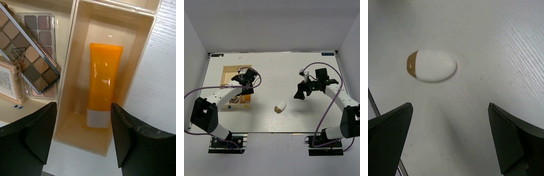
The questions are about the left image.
Prompt: In this image, which is closer: the square compact seen at (1, 77) or the pale wooden tray seen at (69, 55)? Tell me briefly.
Response: It looks like the pale wooden tray is nearer.

Prompt: In this image, which is closer: the white cap seen at (98, 118) or the surface at (129, 129)? Tell me briefly.
Response: It looks like the surface at (129, 129) is nearer.

Prompt: In this image, which is closer: the surface at (119, 59) or the surface at (51, 88)? Tell me briefly.
Response: It looks like the surface at (119, 59) is nearer.

Prompt: In this image, which is closer: the surface at (67, 56) or the surface at (47, 74)? Tell me briefly.
Response: It looks like the surface at (67, 56) is nearer.

Prompt: Looking at this photo, what's the depth of the surface at (99, 118)? Tell me briefly.
Response: Roughly 203 millimetres from the viewpoint.

Prompt: From where this photo was taken, how far away is the surface at (53, 69)? Tell me briefly.
Response: Roughly 211 millimetres from the viewpoint.

Prompt: Not the pixel distance, the real one: how far is the surface at (119, 59) from the surface at (47, 74)? Tell me briefly.
Response: Approximately 107 millimetres.

